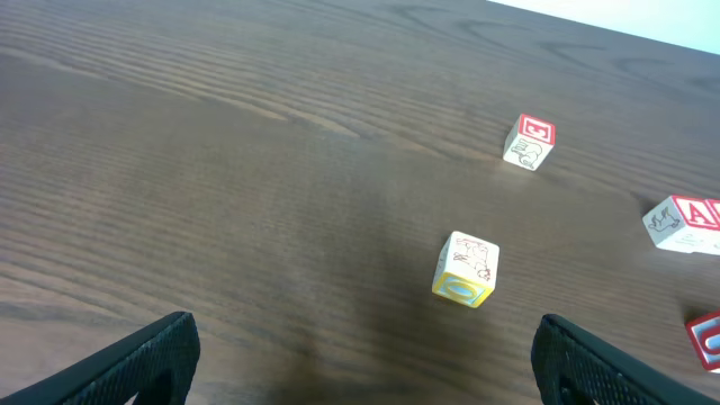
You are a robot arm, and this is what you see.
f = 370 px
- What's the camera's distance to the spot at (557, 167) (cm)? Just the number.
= 32.2
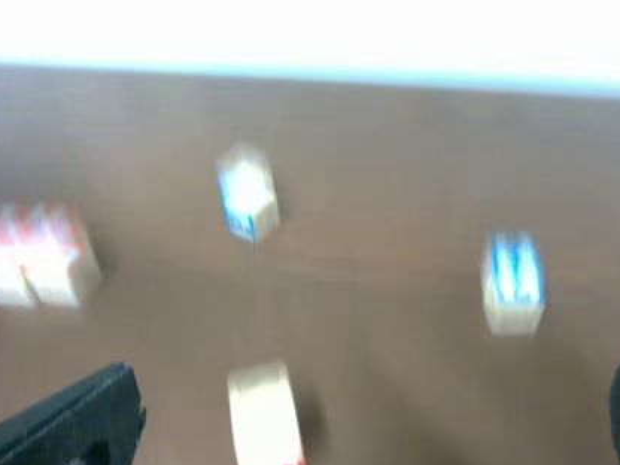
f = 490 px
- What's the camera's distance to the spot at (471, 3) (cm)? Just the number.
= 52.0
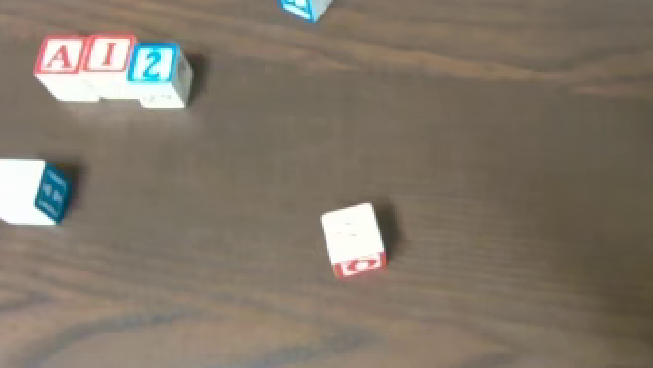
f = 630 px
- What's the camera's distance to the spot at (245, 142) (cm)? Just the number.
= 42.3
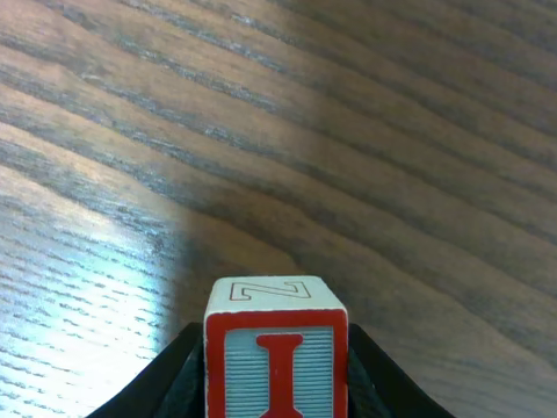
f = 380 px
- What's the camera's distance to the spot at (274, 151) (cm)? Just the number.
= 10.7
